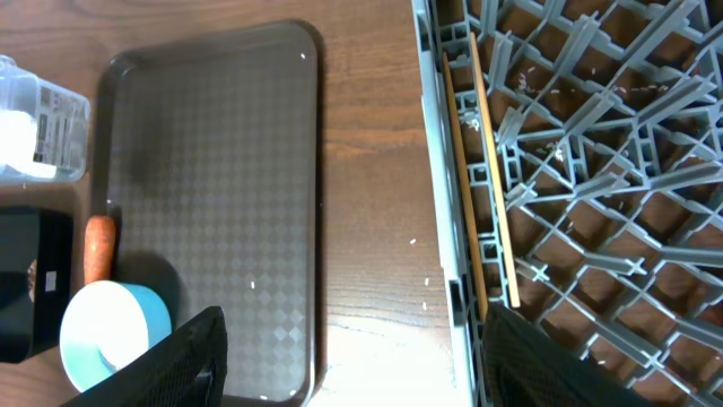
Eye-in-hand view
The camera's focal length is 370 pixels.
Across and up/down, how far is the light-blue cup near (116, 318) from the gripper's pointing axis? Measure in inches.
left 10.9 in, then down 8.7 in
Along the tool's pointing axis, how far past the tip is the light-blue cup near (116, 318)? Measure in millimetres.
248 mm
